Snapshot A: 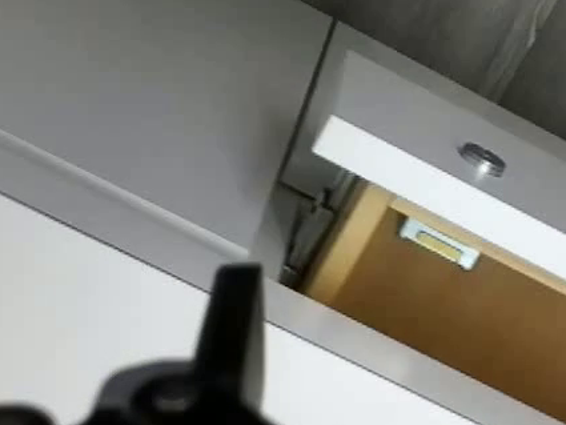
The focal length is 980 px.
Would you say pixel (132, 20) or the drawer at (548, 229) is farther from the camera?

It would be pixel (132, 20).

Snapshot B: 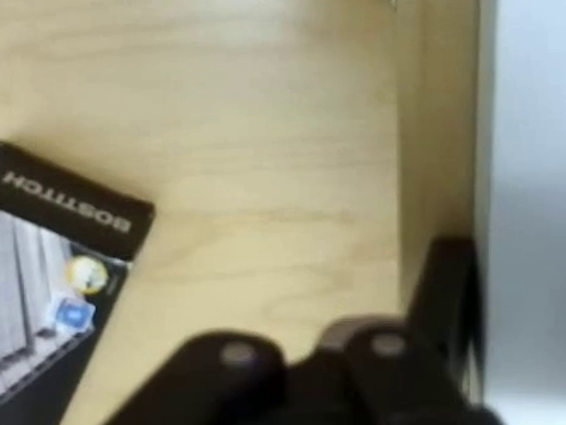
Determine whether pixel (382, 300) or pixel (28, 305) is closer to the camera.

Pixel (382, 300).

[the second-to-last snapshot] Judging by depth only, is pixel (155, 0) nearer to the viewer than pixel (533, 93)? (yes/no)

yes

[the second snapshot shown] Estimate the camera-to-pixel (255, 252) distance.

Roughly 264mm.

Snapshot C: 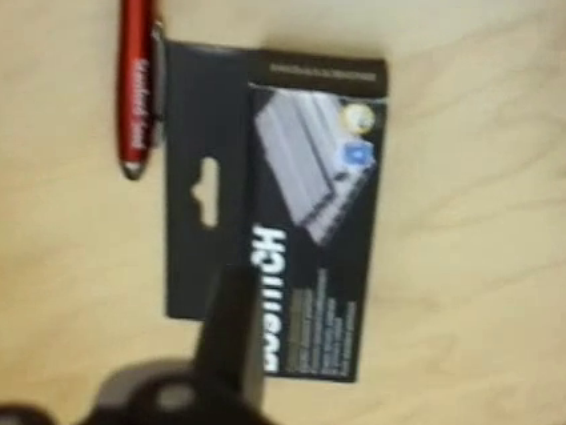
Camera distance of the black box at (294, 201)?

306mm or so.

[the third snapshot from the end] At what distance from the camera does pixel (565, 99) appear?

About 1156mm.

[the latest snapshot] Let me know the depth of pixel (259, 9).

311mm.

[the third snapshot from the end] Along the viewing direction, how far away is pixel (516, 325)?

I'd say 535mm.

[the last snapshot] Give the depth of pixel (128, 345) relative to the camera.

Its depth is about 383mm.

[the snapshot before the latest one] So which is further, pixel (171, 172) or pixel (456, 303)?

It would be pixel (171, 172).

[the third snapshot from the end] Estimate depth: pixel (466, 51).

1150mm from the camera.

